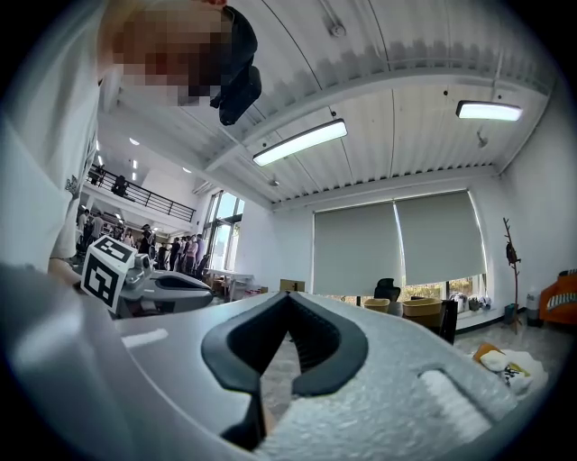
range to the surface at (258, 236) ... 357 cm
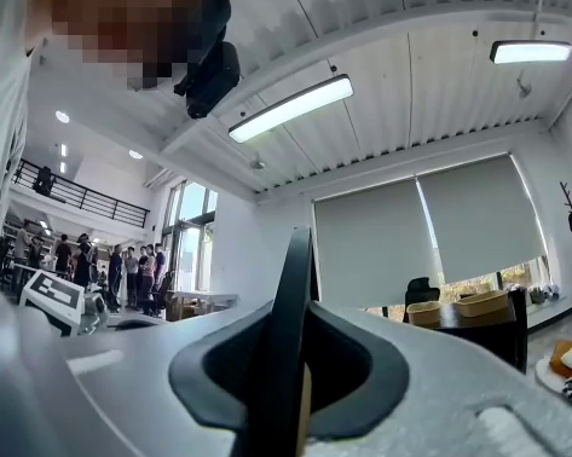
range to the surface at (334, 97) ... 114 cm
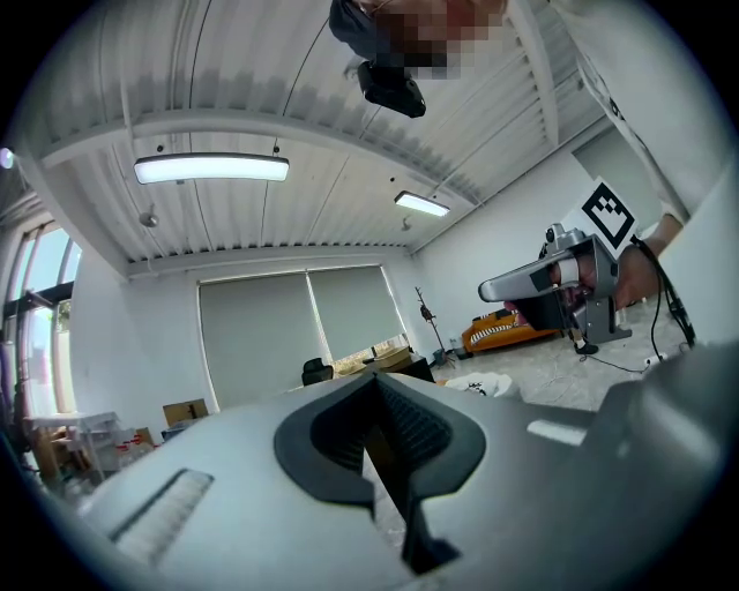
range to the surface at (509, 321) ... 267 cm
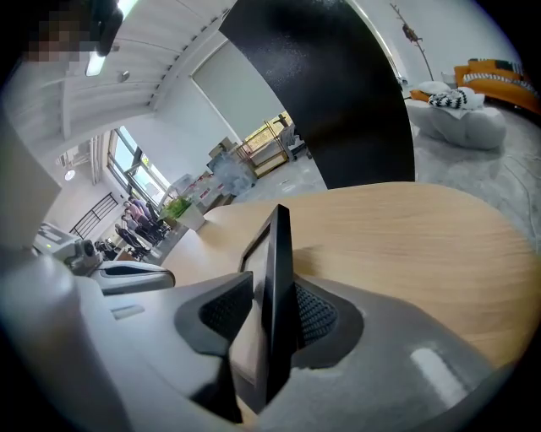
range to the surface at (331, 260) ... 13 cm
